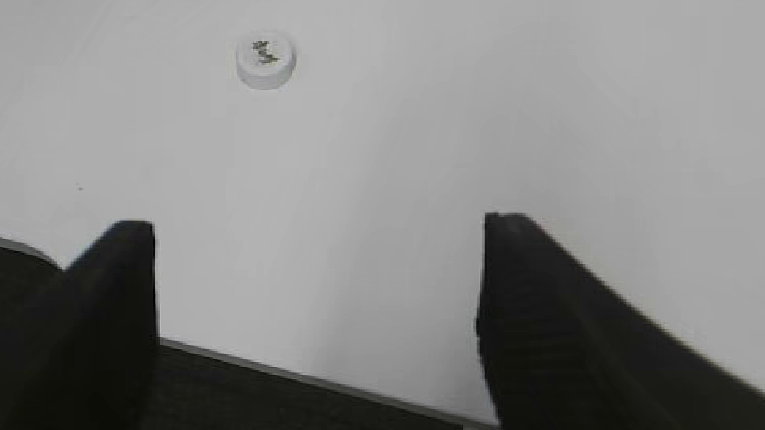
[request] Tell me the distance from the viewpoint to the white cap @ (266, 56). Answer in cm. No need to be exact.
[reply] 40 cm
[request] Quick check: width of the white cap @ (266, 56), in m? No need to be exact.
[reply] 0.03 m
